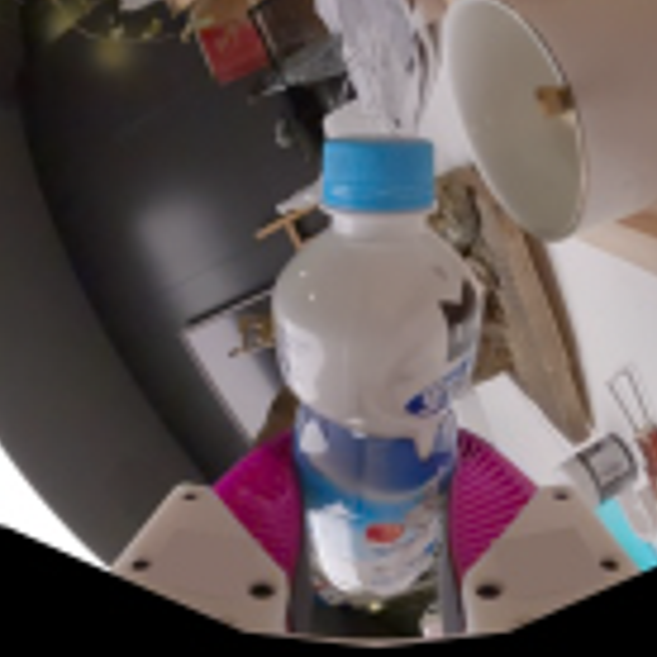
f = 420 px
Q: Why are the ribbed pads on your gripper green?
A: They aren't green; the ribbed pads on my gripper are bright pink or magenta.
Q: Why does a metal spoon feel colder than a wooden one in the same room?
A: Metal conducts heat away from your skin faster than wood does, so it feels colder even at the same temperature.
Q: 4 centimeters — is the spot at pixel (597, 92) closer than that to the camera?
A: No.
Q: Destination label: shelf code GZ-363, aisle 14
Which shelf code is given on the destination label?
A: The destination label gives the shelf code GZ-363.
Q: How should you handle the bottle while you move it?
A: I should hold it firmly enough that it doesn't slip, but gently enough not to crush the plastic.
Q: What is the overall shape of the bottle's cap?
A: A short cylinder
